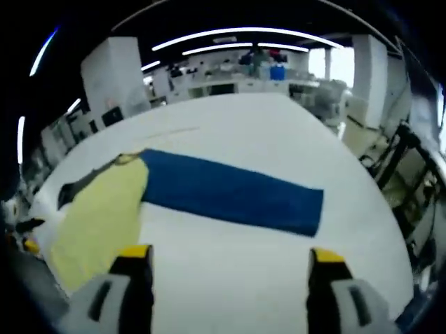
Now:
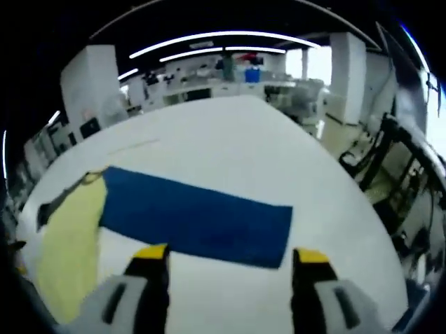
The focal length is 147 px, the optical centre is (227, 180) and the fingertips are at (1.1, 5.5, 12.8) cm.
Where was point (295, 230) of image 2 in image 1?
[325, 213]
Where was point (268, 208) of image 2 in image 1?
[302, 190]
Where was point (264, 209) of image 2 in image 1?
[299, 190]
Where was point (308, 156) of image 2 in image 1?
[333, 152]
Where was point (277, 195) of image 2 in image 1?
[309, 181]
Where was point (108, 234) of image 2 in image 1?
[151, 208]
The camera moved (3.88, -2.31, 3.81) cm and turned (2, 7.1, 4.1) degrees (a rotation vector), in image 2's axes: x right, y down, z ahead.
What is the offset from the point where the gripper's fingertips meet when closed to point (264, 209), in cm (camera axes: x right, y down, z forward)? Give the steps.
In image 1: (299, 190)
Lens distortion: small
With the camera's turn undone = (299, 190) rotated by (-2, -7.1, -4.1) degrees = (278, 190)
Shift in y = 190 - 209 = -19 px
Pixels from centre = 190 - 180 = 10 px
Depth = (focal length * move down - pixels from centre * move ahead) / shift = (147 * (-2.31) - 10 * 3.81) / (-19) = (-339.57 - 38.1) / (-19) = -377.67 / (-19) = 19.9 cm
Right of the camera = (x - centre x) * depth / focal length = (264 - 227) * 19.9 / 147 = 5.0 cm
Down from the camera = (y - centre y) * depth / focal length = (209 - 180) * 19.9 / 147 = 3.9 cm
From the fingertips = (right, down, depth) - fingertips = (5.0, 3.9, 19.9) - (1.1, 5.5, 12.8) = (3.9, -1.6, 7.1) cm
Between the fingers? no
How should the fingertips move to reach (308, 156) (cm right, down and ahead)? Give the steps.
In image 1: (333, 152)
Lens distortion: too large to triangulate
Depth: about 28.5 cm
Right of the camera: about 17.5 cm
Down from the camera: about -5.2 cm
From the fingertips = (right, down, depth) - fingertips = (17.5, -5.2, 28.5) - (1.1, 5.5, 12.8) = (16.4, -10.7, 15.7) cm
Between the fingers? no
